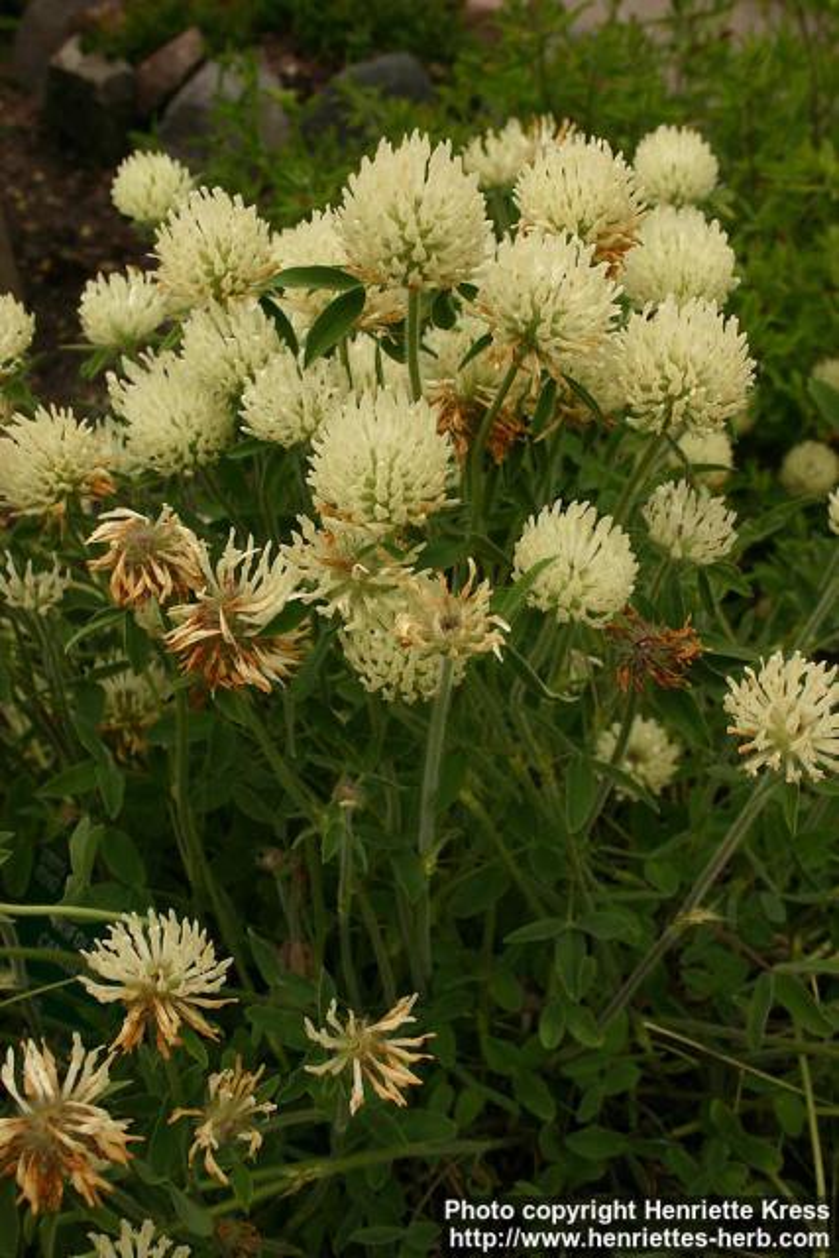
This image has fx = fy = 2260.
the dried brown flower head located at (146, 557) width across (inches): 1.4
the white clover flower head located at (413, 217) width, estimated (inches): 1.8
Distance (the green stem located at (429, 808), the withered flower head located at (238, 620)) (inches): 4.0
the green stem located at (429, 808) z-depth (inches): 28.7
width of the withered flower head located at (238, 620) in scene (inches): 1.7
